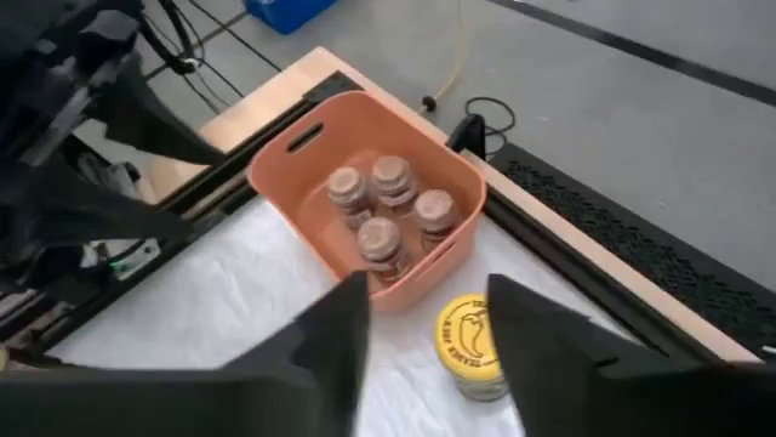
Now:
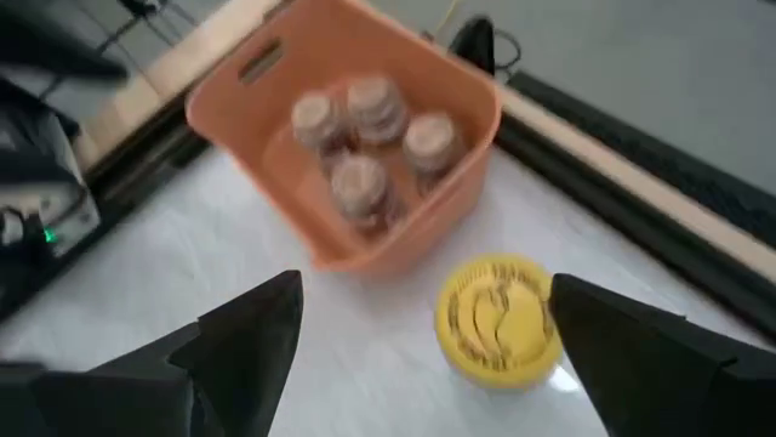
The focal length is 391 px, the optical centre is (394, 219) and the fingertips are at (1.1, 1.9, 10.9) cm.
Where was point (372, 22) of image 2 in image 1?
[396, 118]
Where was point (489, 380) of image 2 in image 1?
[468, 373]
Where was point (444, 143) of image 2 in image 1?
[444, 211]
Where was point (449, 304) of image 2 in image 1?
[444, 324]
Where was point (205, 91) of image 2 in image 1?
[261, 158]
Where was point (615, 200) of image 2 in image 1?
[569, 259]
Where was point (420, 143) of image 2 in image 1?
[426, 210]
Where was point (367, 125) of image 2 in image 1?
[386, 192]
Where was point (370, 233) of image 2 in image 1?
[384, 276]
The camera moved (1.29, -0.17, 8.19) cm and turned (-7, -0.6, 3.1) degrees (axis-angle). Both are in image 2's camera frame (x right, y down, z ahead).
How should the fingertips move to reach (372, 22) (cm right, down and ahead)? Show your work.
Match in image 1: (396, 118)
Lens distortion: small
Corrected for the turn = (396, 118) rotated by (7, 0.6, -3.1) degrees = (393, 65)
Parallax in y = 65 − 22 = 43 px
Pixels from centre = 65 − 219 = -154 px
Depth = (focal length × move down − pixels from centre × move ahead) ÷ parallax = (391 × (-0.17) − (-154) × 8.19) ÷ 43 = (-66.47 − (-1261.26)) ÷ 43 = 1194.79 ÷ 43 = 27.8 cm
Right of the camera ≈ -1.5 cm
Down from the camera ≈ -14.2 cm
Offset = (right, down, depth) − fingertips = (-1.5, -14.2, 27.8) − (1.1, 1.9, 10.9) = (-2.6, -16.1, 16.9) cm
Between the fingers? no
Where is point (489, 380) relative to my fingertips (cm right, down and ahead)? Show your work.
Match in image 1: (468, 373)
Lens distortion: small
Corrected for the turn = (468, 373) rotated by (7, 0.6, -3.1) degrees = (476, 316)
Parallax in y = 316 − 380 = -64 px
Pixels from centre = 316 − 219 = 97 px
Depth = (focal length × move down − pixels from centre × move ahead) ÷ parallax = (391 × (-0.17) − 97 × 8.19) ÷ (-64) = (-66.47 − 794.43) ÷ (-64) = -860.9 ÷ (-64) = 13.5 cm
Right of the camera = (x − centre x) × depth ÷ focal length = (489 − 394) × 13.5 ÷ 391 = 3.3 cm
Down from the camera = (y − centre y) × depth ÷ focal length = (380 − 219) × 13.5 ÷ 391 = 5.6 cm
Offset = (right, down, depth) − fingertips = (3.3, 5.6, 13.5) − (1.1, 1.9, 10.9) = (2.2, 3.7, 2.6) cm
Between the fingers? no
